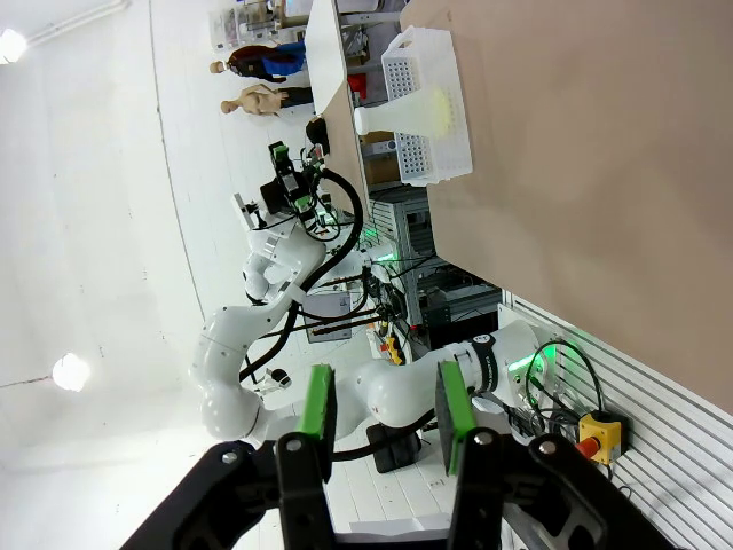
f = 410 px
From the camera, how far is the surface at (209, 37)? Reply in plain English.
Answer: The distance between the lens and the surface at (209, 37) is 3.75 m.
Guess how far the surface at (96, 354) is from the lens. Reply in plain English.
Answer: The range from the camera to the surface at (96, 354) is 4.17 m.
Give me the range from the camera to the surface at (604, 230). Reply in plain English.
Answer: From the lens, the surface at (604, 230) is about 0.42 m away.
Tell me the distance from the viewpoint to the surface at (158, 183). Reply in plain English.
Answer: The image puts the surface at (158, 183) at a depth of 3.99 m.
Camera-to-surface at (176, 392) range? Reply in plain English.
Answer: The surface at (176, 392) lies at roughly 4.39 m from the camera.
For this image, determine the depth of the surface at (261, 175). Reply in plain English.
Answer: The range from the camera to the surface at (261, 175) is 4.36 m.
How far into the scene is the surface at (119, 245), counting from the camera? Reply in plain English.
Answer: The distance between the lens and the surface at (119, 245) is 4.00 m.
